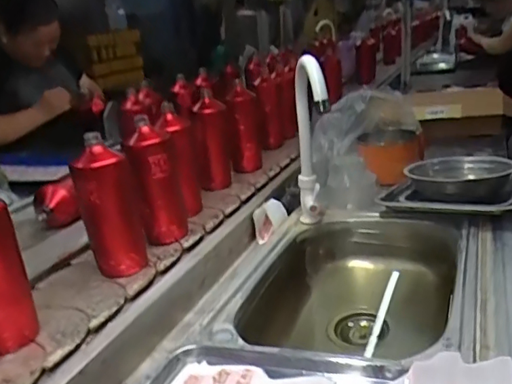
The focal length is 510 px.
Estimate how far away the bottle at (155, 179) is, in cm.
85.1
